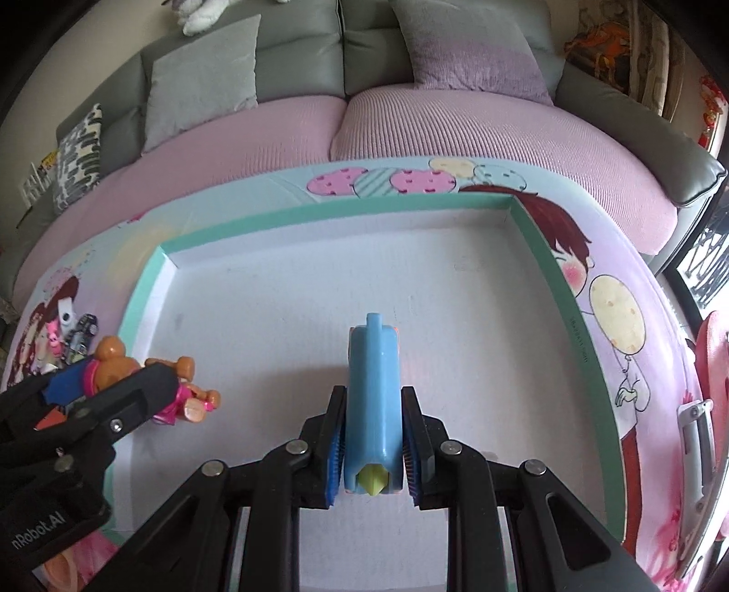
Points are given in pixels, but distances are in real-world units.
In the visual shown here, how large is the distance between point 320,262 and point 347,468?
140 millimetres

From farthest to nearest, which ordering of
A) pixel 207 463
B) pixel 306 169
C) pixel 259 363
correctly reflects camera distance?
pixel 306 169 → pixel 259 363 → pixel 207 463

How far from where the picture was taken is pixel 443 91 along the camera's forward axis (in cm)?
46.8

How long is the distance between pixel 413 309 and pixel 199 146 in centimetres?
58.0

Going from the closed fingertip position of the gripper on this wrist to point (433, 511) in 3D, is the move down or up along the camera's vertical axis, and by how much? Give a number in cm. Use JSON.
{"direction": "down", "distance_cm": 5.3}

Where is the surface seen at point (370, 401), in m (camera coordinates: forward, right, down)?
(0.092, 0.000, 0.027)

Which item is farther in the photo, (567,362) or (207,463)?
(567,362)

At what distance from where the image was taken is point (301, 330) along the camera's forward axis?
16.3 centimetres

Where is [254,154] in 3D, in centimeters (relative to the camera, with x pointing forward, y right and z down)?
(35.8, -18.1, -26.3)

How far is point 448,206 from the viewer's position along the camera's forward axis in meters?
0.182

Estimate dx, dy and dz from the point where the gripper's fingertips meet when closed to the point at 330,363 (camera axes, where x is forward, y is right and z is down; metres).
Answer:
(0.022, -0.023, -0.013)

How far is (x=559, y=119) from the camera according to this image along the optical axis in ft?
1.305

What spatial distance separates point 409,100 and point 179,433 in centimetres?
62.1

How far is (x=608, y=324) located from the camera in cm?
13.8

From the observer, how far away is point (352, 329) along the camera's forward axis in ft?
0.381

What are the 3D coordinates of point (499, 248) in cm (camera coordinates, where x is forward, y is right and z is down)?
(18.1, 9.3, -5.2)

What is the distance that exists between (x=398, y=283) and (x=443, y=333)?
0.043 metres

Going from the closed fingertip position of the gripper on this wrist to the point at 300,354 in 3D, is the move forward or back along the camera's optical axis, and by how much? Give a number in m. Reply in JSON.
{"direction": "forward", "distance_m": 0.026}

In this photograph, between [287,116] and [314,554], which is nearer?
[314,554]

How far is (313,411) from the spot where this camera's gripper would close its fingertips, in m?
0.033

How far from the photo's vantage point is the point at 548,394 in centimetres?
12.7

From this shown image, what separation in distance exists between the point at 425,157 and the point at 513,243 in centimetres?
17.0

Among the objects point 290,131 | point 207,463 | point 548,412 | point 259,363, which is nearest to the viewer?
point 207,463

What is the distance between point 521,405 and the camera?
0.127 m

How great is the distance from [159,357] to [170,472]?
0.276ft

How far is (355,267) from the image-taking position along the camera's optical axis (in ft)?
0.603

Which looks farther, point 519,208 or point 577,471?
point 519,208
